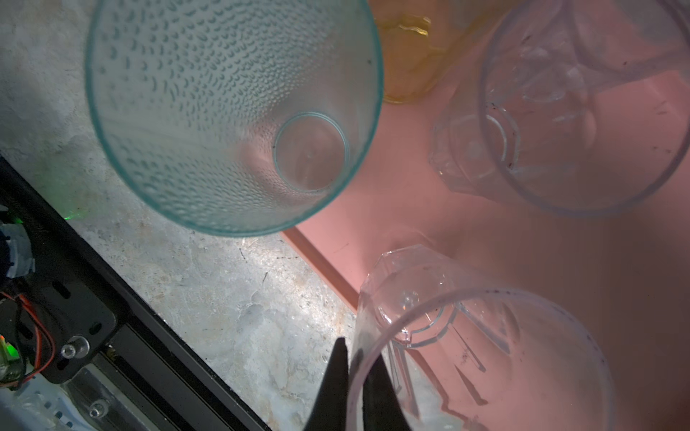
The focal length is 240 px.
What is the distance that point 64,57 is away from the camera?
173mm

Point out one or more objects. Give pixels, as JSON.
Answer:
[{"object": "teal tumbler", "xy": [224, 112]}]

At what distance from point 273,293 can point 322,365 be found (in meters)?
0.067

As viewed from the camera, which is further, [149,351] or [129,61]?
[149,351]

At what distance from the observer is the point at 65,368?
0.181 metres

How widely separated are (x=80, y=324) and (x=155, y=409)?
84 mm

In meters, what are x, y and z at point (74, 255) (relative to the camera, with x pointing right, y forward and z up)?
(-0.211, 0.185, -0.030)

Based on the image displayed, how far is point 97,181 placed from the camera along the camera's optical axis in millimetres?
182

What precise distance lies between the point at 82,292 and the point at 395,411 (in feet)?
0.800

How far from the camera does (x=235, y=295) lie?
18.9 centimetres

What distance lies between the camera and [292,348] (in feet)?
0.629

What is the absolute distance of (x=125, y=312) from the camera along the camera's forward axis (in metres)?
0.189

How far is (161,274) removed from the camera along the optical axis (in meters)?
0.188

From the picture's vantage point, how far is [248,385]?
0.194 metres

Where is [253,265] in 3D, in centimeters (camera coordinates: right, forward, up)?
(-7.6, 18.8, -3.8)

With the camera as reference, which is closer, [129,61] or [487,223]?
[129,61]

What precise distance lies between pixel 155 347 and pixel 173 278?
0.055 m

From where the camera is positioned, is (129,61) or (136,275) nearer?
(129,61)
